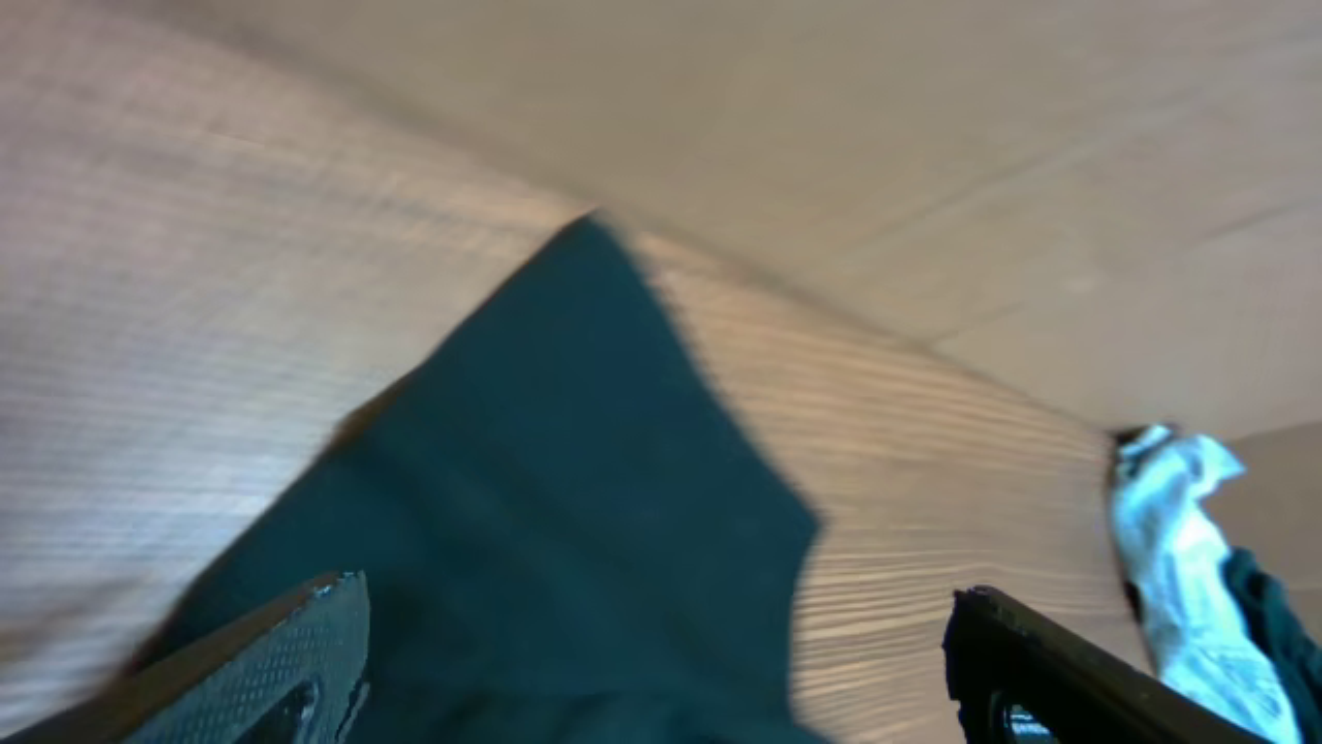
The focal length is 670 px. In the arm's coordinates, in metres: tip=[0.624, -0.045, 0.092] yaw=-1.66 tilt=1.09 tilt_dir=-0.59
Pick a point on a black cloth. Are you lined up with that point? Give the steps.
Black cloth: at (558, 497)
Where the gripper would land, going straight down: (384, 634)
Error right in the image ≈ 0.047 m
Error up in the image ≈ 0.041 m
Image right, in the arm's axes = (cos(yaw), sin(yaw)) = (cos(-1.66), sin(-1.66)) = (-0.089, -0.996)
Image up, in the arm's axes = (-sin(yaw), cos(yaw)) = (0.996, -0.089)
Move = error right × image right + error up × image up = 0.047 × (-0.089, -0.996) + 0.041 × (0.996, -0.089) = (0.037, -0.050) m
New position = tip + move = (0.624, -0.045) + (0.037, -0.050) = (0.661, -0.095) m
Length of the move = √(0.037² + (-0.050)²) = 0.062 m
Lined up (within 0.02 m)? 0.062 ≥ 0.02, so no
